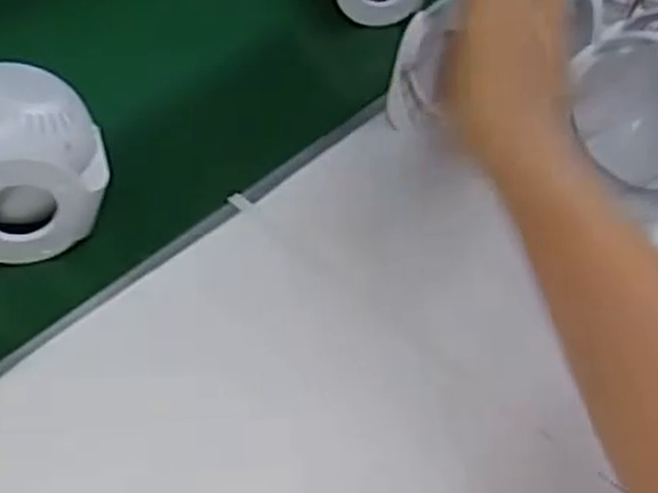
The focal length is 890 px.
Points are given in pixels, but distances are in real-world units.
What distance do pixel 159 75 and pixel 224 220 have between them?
0.912ft

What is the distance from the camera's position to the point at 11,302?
1.946 ft

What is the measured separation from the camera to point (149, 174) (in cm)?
83.4

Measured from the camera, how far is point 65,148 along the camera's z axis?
559 millimetres

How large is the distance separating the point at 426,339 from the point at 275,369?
0.106m

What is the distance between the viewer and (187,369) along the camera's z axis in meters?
0.615

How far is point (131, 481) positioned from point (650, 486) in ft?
1.105

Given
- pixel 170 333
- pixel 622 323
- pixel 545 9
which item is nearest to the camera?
pixel 622 323

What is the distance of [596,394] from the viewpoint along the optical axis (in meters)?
0.433

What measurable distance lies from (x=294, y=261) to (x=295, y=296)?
0.079 ft

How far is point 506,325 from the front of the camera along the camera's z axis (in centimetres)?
59.3

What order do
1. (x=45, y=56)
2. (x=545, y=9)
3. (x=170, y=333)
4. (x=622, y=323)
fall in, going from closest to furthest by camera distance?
(x=622, y=323)
(x=545, y=9)
(x=170, y=333)
(x=45, y=56)

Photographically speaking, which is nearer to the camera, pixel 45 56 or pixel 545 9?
pixel 545 9

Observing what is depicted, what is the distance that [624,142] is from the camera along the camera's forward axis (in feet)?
2.158

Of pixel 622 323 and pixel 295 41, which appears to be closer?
pixel 622 323

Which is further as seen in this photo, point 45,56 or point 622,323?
point 45,56

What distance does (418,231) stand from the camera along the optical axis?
616 millimetres

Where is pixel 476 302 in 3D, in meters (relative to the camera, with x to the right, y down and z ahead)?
(0.096, 0.037, 0.601)

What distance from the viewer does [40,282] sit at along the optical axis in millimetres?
596

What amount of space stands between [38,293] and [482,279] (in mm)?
300

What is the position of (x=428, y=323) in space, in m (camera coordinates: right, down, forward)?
(0.065, 0.051, 0.611)

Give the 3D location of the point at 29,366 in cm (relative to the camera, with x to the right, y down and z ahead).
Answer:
(-20.2, 8.0, 58.2)

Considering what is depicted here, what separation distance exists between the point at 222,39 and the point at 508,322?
0.430 meters
